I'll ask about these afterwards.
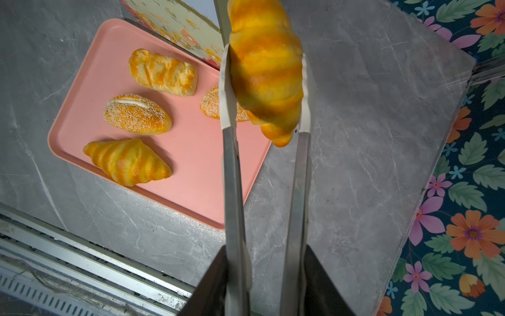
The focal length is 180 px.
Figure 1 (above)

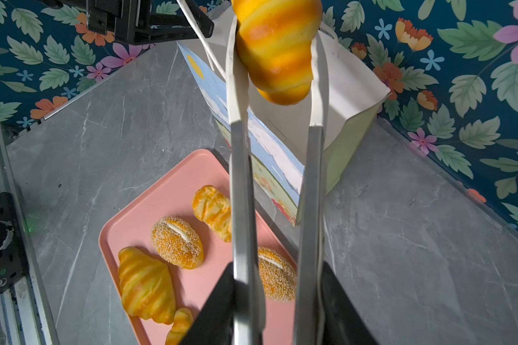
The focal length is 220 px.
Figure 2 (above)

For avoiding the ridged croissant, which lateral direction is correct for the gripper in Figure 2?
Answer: right
